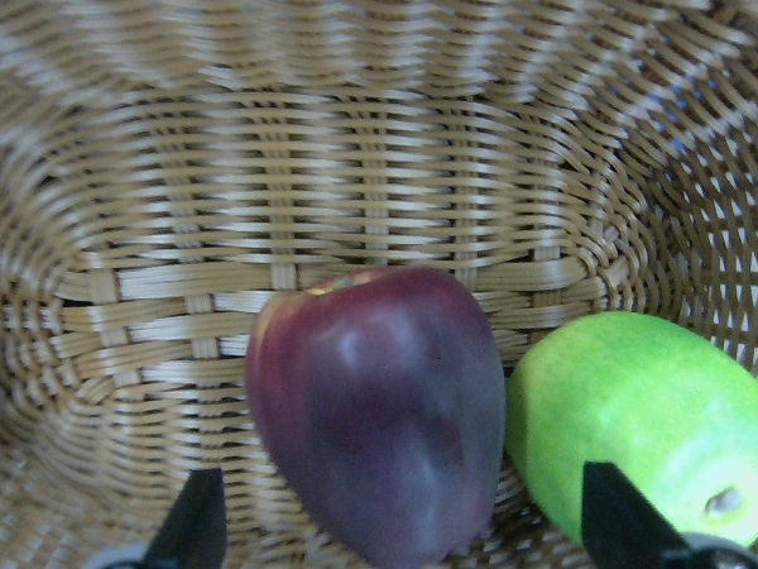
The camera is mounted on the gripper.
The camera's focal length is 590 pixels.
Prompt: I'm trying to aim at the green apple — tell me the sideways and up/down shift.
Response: Right 0.069 m / up 0.020 m.

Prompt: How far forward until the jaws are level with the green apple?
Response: Roughly 0.018 m.

